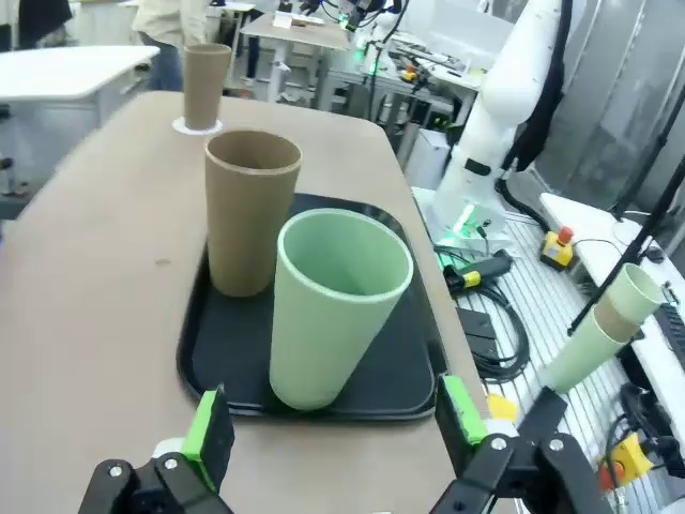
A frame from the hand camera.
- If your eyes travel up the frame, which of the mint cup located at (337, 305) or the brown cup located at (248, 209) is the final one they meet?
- the brown cup
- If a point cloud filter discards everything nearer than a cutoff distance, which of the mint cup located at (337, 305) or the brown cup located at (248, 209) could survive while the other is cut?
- the brown cup
